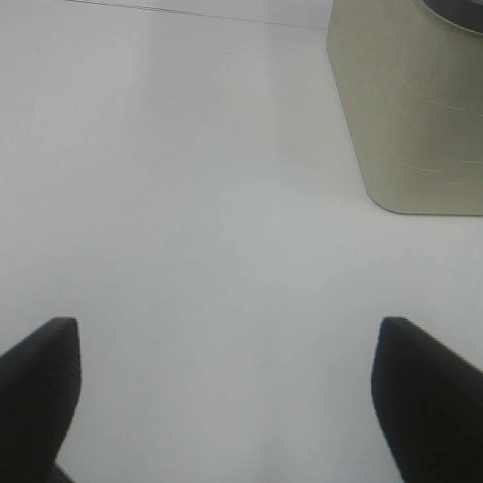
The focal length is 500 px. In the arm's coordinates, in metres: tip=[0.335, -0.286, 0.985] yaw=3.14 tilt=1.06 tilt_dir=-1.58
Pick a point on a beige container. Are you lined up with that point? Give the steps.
Beige container: pixel (445, 98)
Going straight down, the gripper lands: below the image
Gap right in the image ≈ 0.162 m
Gap up in the image ≈ 0.245 m
Image right, in the arm's axes = (cos(yaw), sin(yaw)) = (cos(3.14), sin(3.14)) = (-1.000, 0.002)
Image up, in the arm's axes = (-sin(yaw), cos(yaw)) = (-0.002, -1.000)
Move = gap right · image right + gap up · image up = 0.162 · (-1.000, 0.002) + 0.245 · (-0.002, -1.000) = (-0.162, -0.245) m
Target = tip + move = (0.335, -0.286) + (-0.162, -0.245) = (0.173, -0.531) m
Length of the move = √((-0.162)² + (-0.245)²) = 0.294 m
Lined up (within 0.02 m)? 0.294 ≥ 0.02, so no
